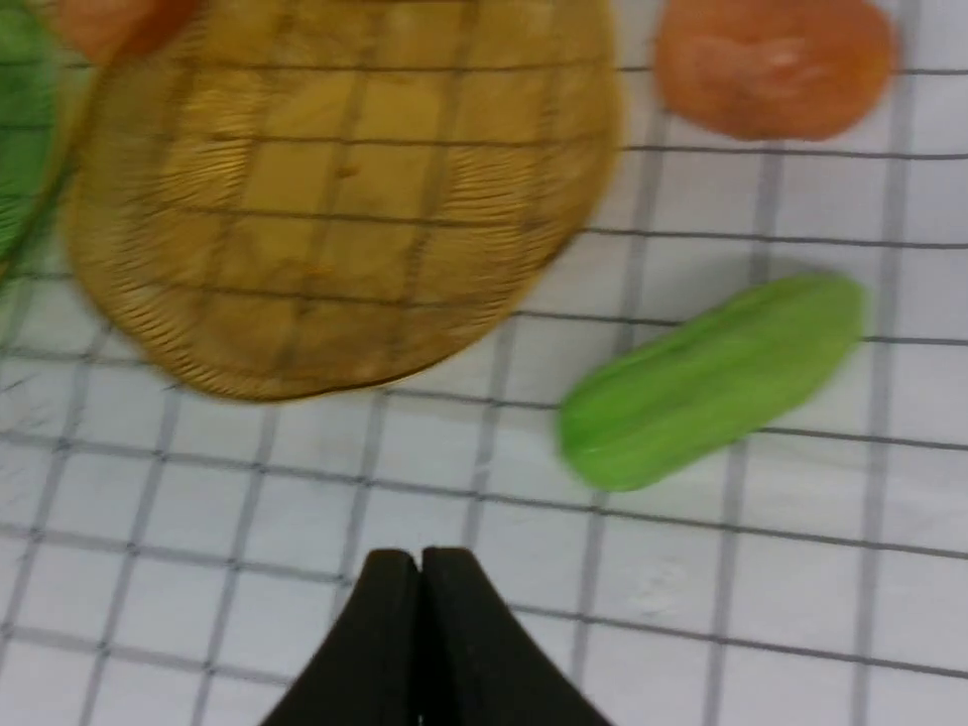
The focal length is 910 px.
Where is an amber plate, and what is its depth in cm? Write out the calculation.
Position in the image: (349, 157)
Opposite edges: (68, 200), (597, 200)
Apparent span = 597 - 68 = 529 px
Real span ≈ 24.7 cm
Distance from the camera = focal length × real span / apparent span = 910 × 24.7 / 529 = 42.5 cm
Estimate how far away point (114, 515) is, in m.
0.406
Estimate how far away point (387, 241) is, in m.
0.419
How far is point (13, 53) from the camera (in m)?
0.490
